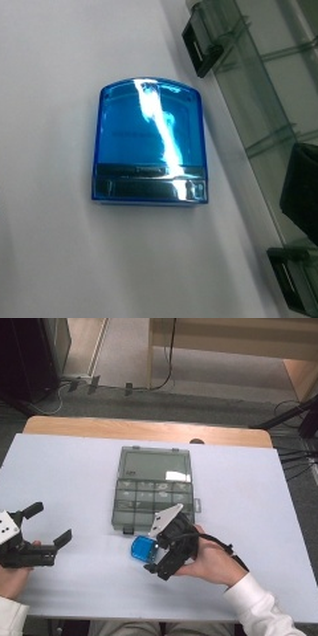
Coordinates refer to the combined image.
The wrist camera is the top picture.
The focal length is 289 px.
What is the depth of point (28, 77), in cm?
15.4
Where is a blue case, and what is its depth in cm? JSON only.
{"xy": [148, 142], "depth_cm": 12.8}
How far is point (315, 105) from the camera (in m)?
0.152
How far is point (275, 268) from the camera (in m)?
0.128
